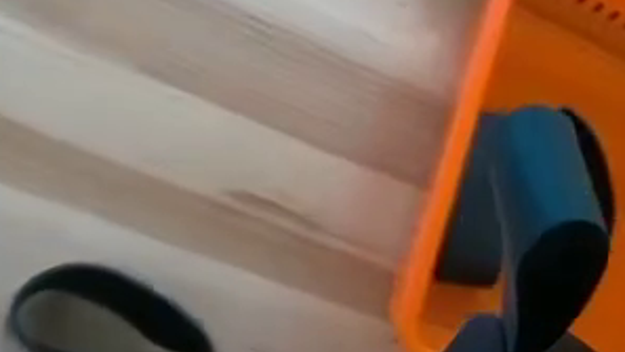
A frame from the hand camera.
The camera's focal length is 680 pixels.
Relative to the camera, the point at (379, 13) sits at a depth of 0.24 metres.
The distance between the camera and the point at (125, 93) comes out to 0.22 metres.
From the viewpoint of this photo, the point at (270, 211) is 0.22 metres away.
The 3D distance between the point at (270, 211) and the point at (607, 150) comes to 0.13 metres.
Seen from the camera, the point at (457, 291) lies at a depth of 0.22 metres.
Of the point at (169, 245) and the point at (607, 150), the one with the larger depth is the point at (607, 150).
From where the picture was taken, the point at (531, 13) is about 0.25 metres away.
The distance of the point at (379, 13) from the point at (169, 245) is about 0.10 metres.
